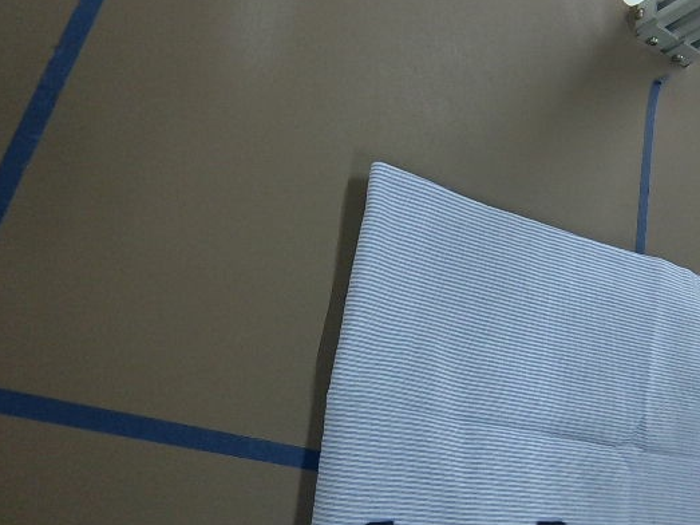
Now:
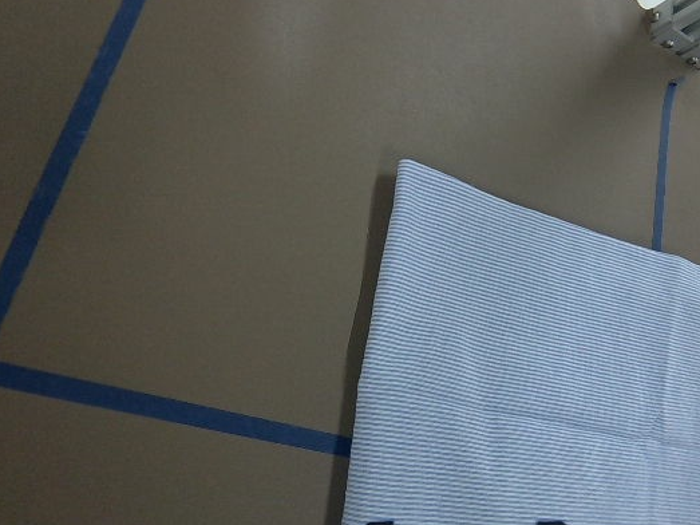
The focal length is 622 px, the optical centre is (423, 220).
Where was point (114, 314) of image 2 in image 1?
[68, 326]
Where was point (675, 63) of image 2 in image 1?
[660, 61]
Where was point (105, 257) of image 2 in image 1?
[58, 267]
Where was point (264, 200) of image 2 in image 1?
[228, 205]
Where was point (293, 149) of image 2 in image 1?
[260, 152]
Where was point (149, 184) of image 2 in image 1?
[106, 190]
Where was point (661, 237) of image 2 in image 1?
[645, 239]
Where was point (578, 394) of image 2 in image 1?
[557, 402]
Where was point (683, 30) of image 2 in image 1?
[667, 27]
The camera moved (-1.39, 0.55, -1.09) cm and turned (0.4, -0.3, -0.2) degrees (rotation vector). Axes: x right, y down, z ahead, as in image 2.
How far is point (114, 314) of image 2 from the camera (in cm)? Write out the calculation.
Same point in image 1: (68, 326)
Lens distortion: small
Without the rotation = (68, 326) rotated by (-0.4, 0.3, 0.2) degrees = (72, 329)
Disparity in x = 72 - 114 = -42 px
Pixels from centre = 72 - 423 = -351 px
Depth = (focal length * move right - pixels from centre * move ahead) / disparity = (622 * (-1.39) - (-351) * (-1.09)) / (-42) = (-864.58 - 382.59) / (-42) = -1247.17 / (-42) = 29.7 cm
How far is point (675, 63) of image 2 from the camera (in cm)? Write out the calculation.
Same point in image 1: (660, 61)
Lens distortion: small
Without the rotation = (660, 61) rotated by (-0.4, 0.3, 0.2) degrees = (664, 66)
Disparity in x = 664 - 675 = -11 px
Pixels from centre = 664 - 423 = 241 px
Depth = (focal length * move right - pixels from centre * move ahead) / disparity = (622 * (-1.39) - 241 * (-1.09)) / (-11) = (-864.58 - (-262.69)) / (-11) = -601.89 / (-11) = 54.7 cm
